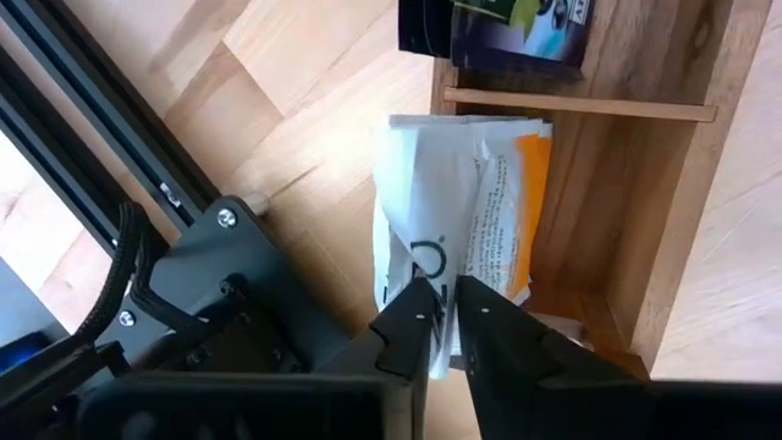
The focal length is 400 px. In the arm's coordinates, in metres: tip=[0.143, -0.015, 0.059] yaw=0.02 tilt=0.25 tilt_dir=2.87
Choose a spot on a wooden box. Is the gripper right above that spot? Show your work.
Wooden box: pixel (612, 268)
Spot straight below the gripper: (457, 221)
Offset right in the image ≈ 0.064 m
Offset up in the image ≈ -0.013 m
Image right, in the arm's axes = (cos(yaw), sin(yaw)) = (cos(0.02), sin(0.02)) = (1.000, 0.020)
Image up, in the arm's axes = (-sin(yaw), cos(yaw)) = (-0.020, 1.000)
Move = offset right × image right + offset up × image up = 0.064 × (1.000, 0.020) + (-0.013) × (-0.020, 1.000) = (0.064, -0.012) m
Target = tip + move = (0.143, -0.015) + (0.064, -0.012) = (0.207, -0.027) m
Length of the move = √(0.064² + (-0.012)²) = 0.065 m
Lined up (within 0.02 m)? 0.065 ≥ 0.02, so no
